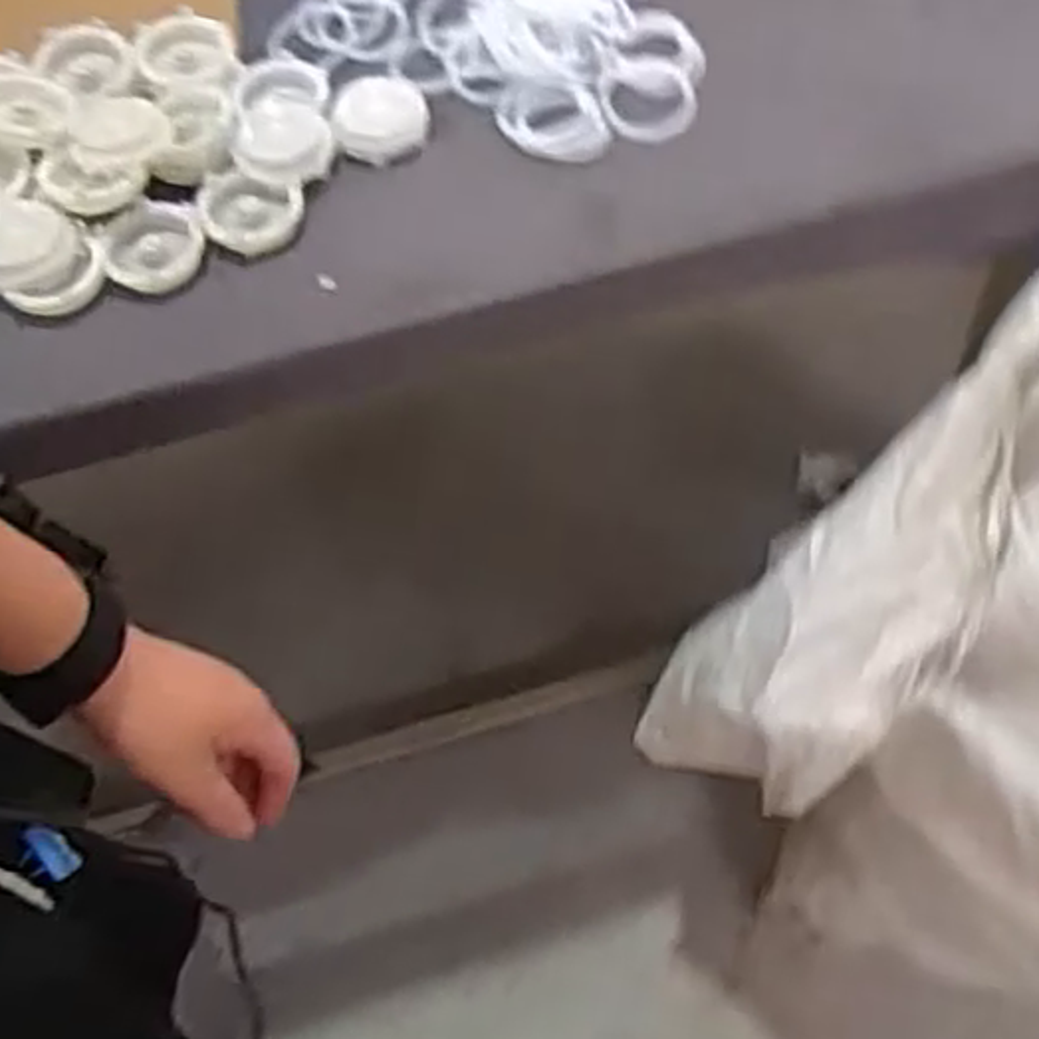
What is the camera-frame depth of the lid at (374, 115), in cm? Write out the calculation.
Opposite edges: (329, 119), (431, 119)
Real span across the view ≈ 6.1 cm
Span in the image = 431 - 329 = 102 px
Focal length ≈ 1350 px
Distance = focal length × real span / span in the image = 1350 × 6.1 / 102 = 80.7 cm
